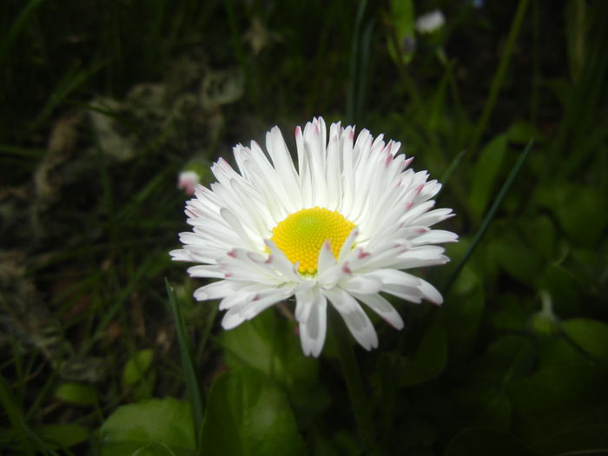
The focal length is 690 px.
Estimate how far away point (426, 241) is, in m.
0.059
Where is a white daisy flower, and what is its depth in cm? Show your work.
Pixel: (316, 232)
Endpoints: (181, 237), (454, 234)
Size in the image = sqrt((454 - 181)^2 + (237 - 234)^2) = 273 px
Physical size: about 2.5 cm
Distance = focal length * physical size / size in the image = 690 * 2.5 / 273 = 6.3 cm
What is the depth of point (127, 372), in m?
0.087
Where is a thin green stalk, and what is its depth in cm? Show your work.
Pixel: (188, 364)
Endpoints: (165, 279), (200, 449)
Size in the image = sqrt((200 - 165)^2 + (449 - 279)^2) = 174 px
Physical size: about 1.6 cm
Distance = focal length * physical size / size in the image = 690 * 1.6 / 174 = 6.3 cm
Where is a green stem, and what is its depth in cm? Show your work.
Pixel: (354, 385)
Endpoints: (335, 312), (372, 452)
Size in the image = sqrt((372 - 335)^2 + (452 - 312)^2) = 145 px
Physical size: about 1.3 cm
Distance = focal length * physical size / size in the image = 690 * 1.3 / 145 = 6.2 cm
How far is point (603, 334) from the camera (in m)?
0.077
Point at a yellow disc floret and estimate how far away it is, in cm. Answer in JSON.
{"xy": [311, 235], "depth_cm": 6.4}
